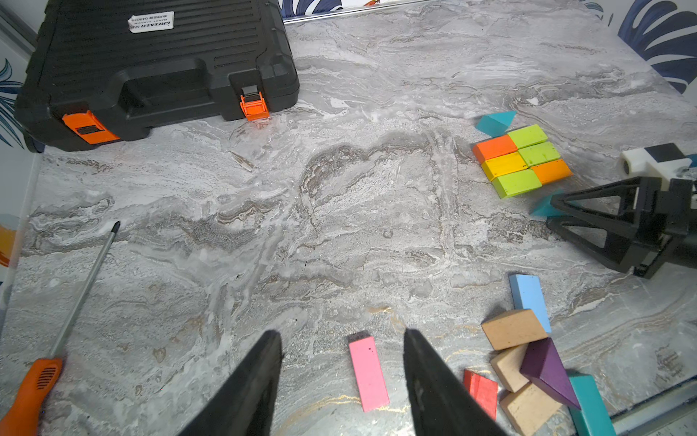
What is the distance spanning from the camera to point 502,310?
30.2 cm

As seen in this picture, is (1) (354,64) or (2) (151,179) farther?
(1) (354,64)

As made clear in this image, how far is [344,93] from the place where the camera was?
437mm

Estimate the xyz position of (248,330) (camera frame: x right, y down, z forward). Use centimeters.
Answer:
(-11.1, 13.7, 28.7)

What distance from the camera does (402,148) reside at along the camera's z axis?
0.395 metres

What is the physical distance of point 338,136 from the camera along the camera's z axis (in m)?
0.400

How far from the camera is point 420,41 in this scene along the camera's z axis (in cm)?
49.9

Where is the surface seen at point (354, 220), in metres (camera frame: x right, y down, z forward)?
(0.015, 0.019, 0.344)

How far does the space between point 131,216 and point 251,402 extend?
0.382 meters

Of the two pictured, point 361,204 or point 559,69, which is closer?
point 361,204

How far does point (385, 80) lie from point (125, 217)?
0.459 metres

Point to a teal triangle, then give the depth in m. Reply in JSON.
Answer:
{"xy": [494, 122], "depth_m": 0.394}

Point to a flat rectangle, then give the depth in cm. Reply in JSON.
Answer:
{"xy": [519, 163], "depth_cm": 37.2}

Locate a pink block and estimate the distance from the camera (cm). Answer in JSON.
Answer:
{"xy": [367, 372], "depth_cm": 26.2}

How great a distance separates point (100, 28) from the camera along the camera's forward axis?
370 mm

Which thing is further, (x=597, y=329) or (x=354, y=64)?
(x=354, y=64)

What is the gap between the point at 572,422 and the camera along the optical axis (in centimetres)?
26.1

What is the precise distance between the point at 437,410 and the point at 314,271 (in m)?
0.257

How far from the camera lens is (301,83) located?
1.456 ft

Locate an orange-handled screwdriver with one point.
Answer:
(33, 392)

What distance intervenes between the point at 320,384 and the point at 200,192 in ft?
0.939
